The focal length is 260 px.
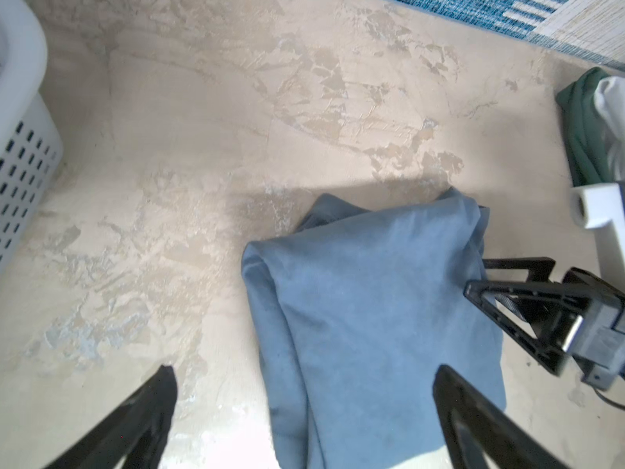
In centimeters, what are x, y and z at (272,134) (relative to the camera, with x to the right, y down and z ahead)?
(-4.1, -9.3, 25.7)

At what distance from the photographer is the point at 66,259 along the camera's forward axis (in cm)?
19.8

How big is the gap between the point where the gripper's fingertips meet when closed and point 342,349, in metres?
0.144

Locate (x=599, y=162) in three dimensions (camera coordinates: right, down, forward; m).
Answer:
(0.386, -0.091, 0.360)

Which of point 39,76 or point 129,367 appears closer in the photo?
point 39,76

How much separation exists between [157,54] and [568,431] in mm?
598

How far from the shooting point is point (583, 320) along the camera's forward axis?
19.8 cm

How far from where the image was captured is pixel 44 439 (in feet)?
0.607

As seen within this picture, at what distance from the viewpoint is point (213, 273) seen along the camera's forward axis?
22.9cm

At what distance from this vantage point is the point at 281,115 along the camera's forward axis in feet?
0.860

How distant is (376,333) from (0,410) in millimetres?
283

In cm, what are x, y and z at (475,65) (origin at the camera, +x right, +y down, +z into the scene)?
(21.7, -21.1, 34.9)

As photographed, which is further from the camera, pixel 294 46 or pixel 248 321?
pixel 294 46

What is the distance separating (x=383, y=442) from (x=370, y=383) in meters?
0.050

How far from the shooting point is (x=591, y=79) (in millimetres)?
353

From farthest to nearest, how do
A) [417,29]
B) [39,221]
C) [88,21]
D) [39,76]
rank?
[417,29] > [88,21] > [39,221] > [39,76]

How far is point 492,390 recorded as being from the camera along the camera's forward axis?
280 mm

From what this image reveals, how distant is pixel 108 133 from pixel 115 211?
0.063m

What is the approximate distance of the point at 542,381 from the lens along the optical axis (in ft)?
1.073

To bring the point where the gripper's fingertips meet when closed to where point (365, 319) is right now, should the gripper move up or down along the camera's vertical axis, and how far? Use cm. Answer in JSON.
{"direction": "down", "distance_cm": 2.2}

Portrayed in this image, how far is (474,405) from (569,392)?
40.5 cm

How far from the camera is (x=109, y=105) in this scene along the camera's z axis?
217 mm

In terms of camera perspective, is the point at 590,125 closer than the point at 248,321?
No

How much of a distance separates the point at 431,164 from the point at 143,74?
0.308 metres

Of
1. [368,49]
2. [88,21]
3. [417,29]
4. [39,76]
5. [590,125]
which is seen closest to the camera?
[39,76]

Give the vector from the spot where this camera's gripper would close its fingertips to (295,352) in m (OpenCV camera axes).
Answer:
(-0.012, 0.044, 0.127)

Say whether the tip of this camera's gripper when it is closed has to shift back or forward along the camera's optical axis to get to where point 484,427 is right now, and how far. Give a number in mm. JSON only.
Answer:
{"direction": "back", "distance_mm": 24}
